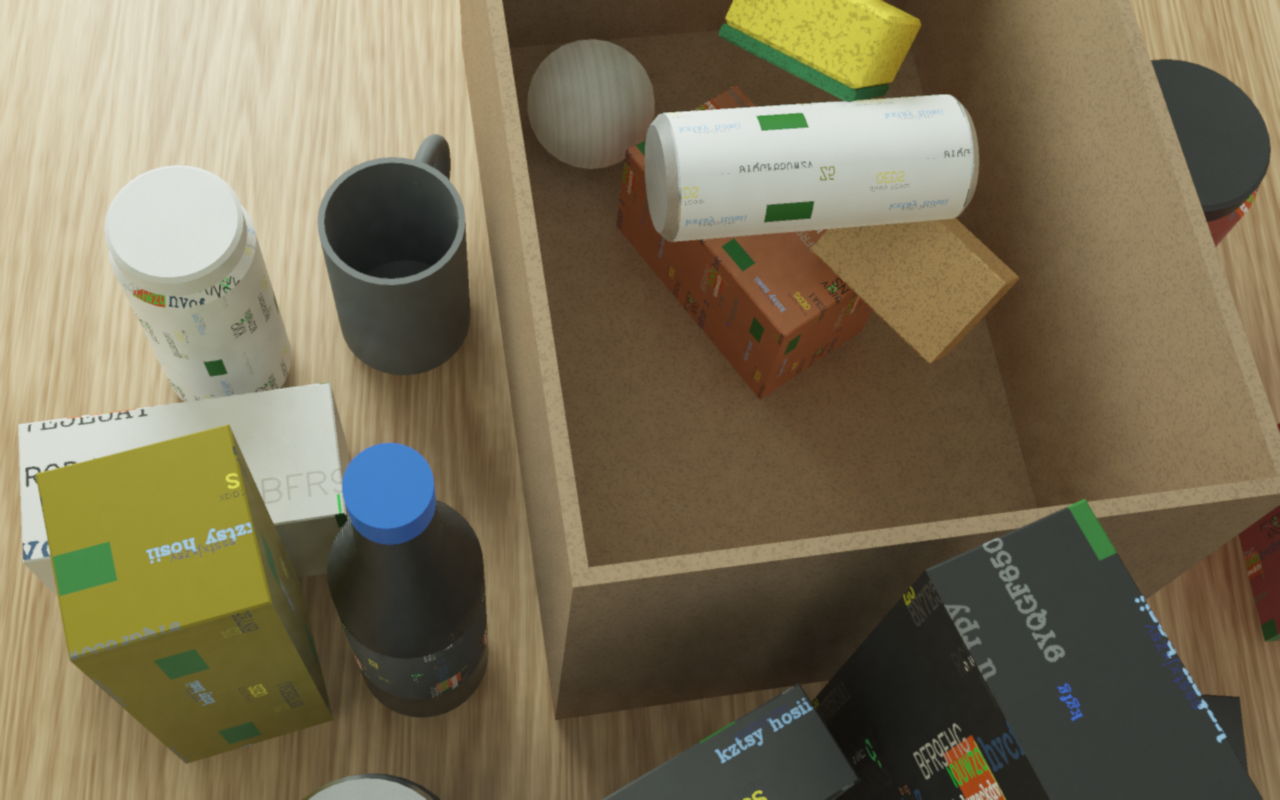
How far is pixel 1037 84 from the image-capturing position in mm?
702

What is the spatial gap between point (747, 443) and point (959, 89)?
8.72 inches

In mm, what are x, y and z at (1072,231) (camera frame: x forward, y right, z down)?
(683, 195, -76)

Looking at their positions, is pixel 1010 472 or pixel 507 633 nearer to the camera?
pixel 507 633

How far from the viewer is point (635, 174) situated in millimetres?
744

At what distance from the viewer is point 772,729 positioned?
514 mm

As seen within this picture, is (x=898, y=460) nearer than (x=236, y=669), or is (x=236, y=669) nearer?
(x=236, y=669)

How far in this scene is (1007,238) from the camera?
2.489 ft

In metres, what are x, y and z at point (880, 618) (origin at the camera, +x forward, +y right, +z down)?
(0.617, 0.098, 0.089)

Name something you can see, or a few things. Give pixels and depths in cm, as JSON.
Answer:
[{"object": "can", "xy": [809, 166], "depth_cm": 61.8}, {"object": "jar", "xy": [198, 283], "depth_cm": 62.7}]

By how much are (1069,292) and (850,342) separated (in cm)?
13.1

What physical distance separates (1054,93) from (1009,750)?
0.36m

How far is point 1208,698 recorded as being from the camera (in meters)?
0.71

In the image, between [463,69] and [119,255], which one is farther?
[463,69]

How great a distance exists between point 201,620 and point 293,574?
0.572 ft

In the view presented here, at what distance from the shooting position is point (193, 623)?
20.03 inches

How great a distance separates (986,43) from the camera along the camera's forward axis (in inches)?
29.77

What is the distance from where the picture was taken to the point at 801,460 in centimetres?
76.1
